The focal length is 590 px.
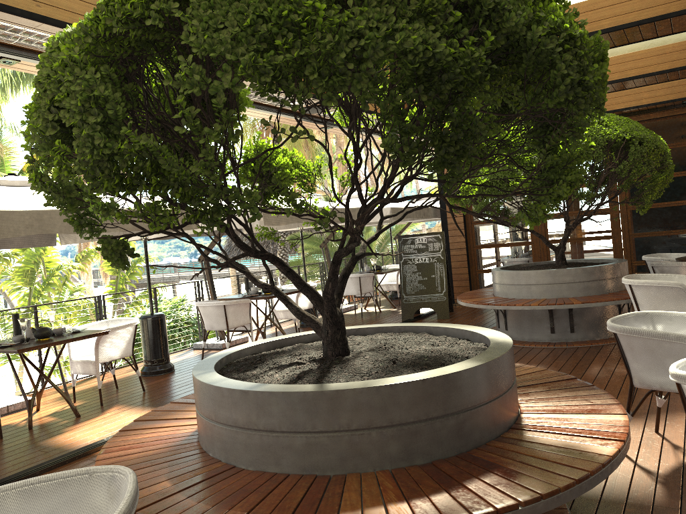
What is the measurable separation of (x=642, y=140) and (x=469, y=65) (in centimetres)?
536

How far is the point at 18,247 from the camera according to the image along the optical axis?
22.4 feet

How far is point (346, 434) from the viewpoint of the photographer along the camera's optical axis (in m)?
2.28

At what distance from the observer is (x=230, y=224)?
8.83 ft

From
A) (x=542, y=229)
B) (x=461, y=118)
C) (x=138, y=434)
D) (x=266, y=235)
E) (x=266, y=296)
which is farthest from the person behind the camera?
(x=542, y=229)

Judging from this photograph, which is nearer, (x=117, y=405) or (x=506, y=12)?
(x=506, y=12)

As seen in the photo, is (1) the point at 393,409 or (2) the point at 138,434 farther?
(2) the point at 138,434

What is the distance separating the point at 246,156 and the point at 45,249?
353 inches

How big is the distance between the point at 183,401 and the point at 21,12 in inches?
101

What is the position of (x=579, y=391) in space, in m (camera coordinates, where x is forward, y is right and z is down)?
(3.08, 1.23, 0.76)

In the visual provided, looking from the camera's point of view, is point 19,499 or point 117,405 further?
point 117,405

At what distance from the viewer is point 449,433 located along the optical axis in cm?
236

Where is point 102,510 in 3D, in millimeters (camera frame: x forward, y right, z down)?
(1837, -743, 821)

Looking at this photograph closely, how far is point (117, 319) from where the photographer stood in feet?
21.4

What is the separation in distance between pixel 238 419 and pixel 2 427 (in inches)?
161

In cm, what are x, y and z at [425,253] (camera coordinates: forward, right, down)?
(977, 135, 14)

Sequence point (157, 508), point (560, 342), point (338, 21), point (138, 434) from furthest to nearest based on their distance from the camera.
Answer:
point (560, 342) > point (138, 434) > point (157, 508) > point (338, 21)

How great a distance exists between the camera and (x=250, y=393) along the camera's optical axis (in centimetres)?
240

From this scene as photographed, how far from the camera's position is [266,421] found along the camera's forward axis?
2366mm

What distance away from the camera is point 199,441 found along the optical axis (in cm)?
282

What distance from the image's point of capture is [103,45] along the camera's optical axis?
1.90 metres

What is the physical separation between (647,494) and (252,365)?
2.10 metres

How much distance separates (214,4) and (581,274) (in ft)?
19.4
